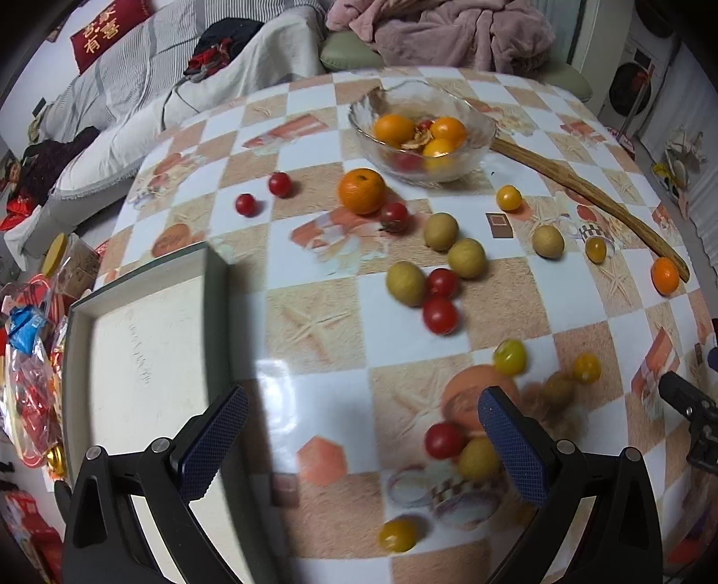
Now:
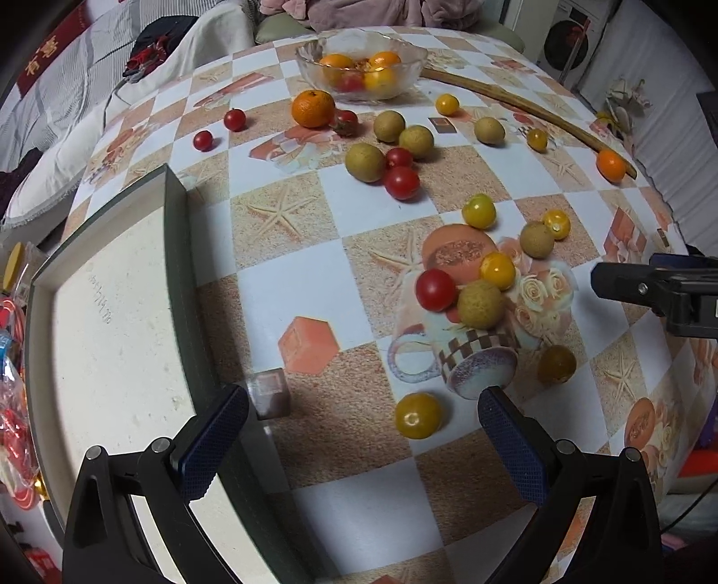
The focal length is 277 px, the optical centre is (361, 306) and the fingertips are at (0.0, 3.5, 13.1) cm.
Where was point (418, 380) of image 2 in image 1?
[409, 506]
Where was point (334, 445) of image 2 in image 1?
[328, 536]
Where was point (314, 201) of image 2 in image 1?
[348, 317]
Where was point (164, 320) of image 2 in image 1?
[199, 405]
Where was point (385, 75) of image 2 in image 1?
[445, 161]
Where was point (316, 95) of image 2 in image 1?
[366, 180]
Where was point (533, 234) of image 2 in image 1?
[560, 380]
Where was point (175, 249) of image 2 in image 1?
[212, 335]
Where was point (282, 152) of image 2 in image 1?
[324, 241]
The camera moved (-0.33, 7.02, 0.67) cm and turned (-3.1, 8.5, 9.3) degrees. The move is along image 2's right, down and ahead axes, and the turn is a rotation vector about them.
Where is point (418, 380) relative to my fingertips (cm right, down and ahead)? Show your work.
Match in image 1: (409, 506)
Lens distortion: too large to triangulate
Estimated depth ~ 13.6 cm
Right of the camera ~ 2.9 cm
Down from the camera ~ 3.8 cm
From the fingertips = (right, down, depth) - fingertips = (2.9, 3.8, 13.6) - (0.0, 3.5, 13.1) = (2.9, 0.3, 0.5) cm
Is that point where the fingertips would close? maybe
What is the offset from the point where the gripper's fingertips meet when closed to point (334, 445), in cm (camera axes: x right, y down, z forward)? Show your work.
Match in image 1: (328, 536)
Lens distortion: too large to triangulate
Estimated depth ~ 12.6 cm
Right of the camera ~ -1.4 cm
Down from the camera ~ 6.9 cm
From the fingertips = (right, down, depth) - fingertips = (-1.4, 6.9, 12.6) - (0.0, 3.5, 13.1) = (-1.4, 3.4, -0.5) cm
Is that point where the fingertips would close? no
